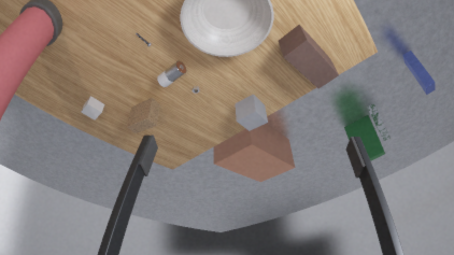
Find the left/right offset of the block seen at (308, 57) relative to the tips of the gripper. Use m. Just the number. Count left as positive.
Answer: -0.09
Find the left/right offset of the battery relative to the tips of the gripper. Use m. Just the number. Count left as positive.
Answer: 0.14
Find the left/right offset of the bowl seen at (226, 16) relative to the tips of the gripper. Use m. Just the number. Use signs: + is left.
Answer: 0.04
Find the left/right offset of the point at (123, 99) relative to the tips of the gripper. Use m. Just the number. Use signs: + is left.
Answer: 0.27
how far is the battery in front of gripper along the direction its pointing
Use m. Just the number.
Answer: 0.27
